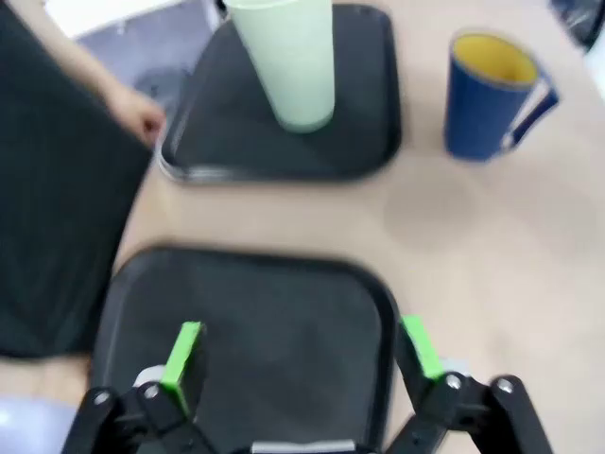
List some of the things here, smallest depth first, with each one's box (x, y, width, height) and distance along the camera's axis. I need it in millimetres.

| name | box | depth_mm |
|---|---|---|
| light green cup | [225, 0, 110, 132] | 245 |
| black tray | [92, 247, 306, 206] | 257 |
| blue mug | [444, 32, 115, 129] | 262 |
| black tray | [161, 5, 240, 178] | 366 |

